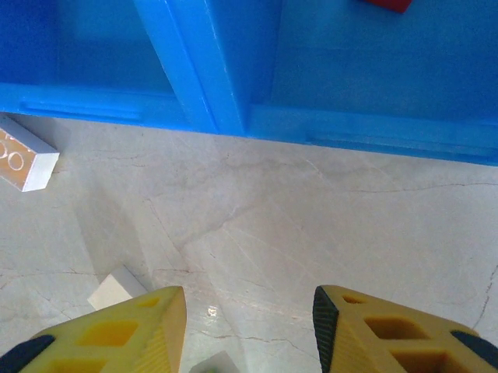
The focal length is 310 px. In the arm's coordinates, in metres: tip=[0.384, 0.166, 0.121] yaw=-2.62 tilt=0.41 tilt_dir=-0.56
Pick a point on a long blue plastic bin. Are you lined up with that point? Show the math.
Long blue plastic bin: pixel (352, 74)
Where the gripper would land: (282, 225)
Error right in the image ~ 0.040 m
Error up in the image ~ 0.090 m
Image right, in the arm's axes = (cos(yaw), sin(yaw)) = (cos(-2.62), sin(-2.62)) = (-0.867, -0.498)
Image up, in the arm's axes = (-sin(yaw), cos(yaw)) = (0.498, -0.867)
Move = error right * image right + error up * image up = 0.040 * (-0.867, -0.498) + 0.090 * (0.498, -0.867) = (0.010, -0.098) m
Target = tip + move = (0.384, 0.166) + (0.010, -0.098) = (0.394, 0.068) m
Distance to move = sqrt(0.010**2 + (-0.098)**2) = 0.099 m
Lined up (within 0.02 m)? 0.099 >= 0.02, so no
